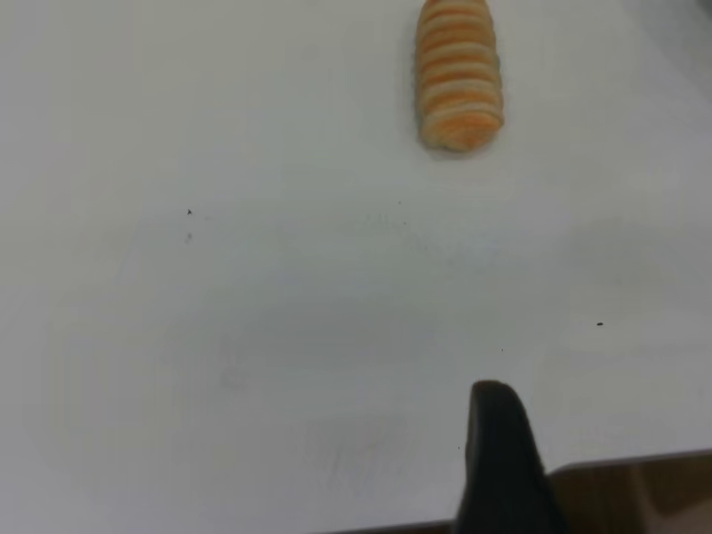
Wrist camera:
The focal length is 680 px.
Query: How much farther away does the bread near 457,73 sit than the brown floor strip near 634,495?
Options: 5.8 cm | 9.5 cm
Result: 9.5 cm
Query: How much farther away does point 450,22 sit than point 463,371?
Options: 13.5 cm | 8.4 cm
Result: 8.4 cm
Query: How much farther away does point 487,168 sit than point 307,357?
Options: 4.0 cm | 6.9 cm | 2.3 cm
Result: 6.9 cm
